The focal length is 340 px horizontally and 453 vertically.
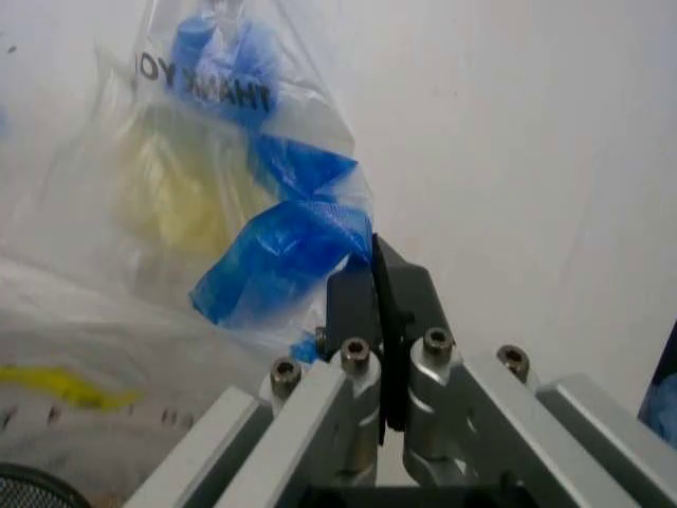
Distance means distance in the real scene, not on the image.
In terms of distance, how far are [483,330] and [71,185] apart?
50.1 cm

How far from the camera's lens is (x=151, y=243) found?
1.206 ft

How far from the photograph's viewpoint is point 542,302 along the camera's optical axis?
372mm

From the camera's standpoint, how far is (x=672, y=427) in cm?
49.4

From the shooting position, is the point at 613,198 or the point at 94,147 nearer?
the point at 613,198

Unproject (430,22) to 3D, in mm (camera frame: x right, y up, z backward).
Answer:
(91, 166, -323)

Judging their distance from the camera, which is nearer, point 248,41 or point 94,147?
point 248,41

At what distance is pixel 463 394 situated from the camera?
74mm

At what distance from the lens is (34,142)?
399mm

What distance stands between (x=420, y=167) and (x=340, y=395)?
310 millimetres

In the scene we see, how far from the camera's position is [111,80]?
370 millimetres

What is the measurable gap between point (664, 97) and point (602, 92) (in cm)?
5.4

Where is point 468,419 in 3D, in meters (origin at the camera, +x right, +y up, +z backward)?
(0.029, -0.026, -0.074)

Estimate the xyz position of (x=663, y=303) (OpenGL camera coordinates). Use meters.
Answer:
(0.349, -0.037, -0.358)

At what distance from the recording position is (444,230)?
36.6 centimetres

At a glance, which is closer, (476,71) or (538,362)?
(476,71)

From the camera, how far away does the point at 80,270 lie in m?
0.420

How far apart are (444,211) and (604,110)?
0.162 m

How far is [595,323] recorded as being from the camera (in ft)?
1.217

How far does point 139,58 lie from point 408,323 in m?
0.372

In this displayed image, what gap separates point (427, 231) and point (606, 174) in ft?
0.583
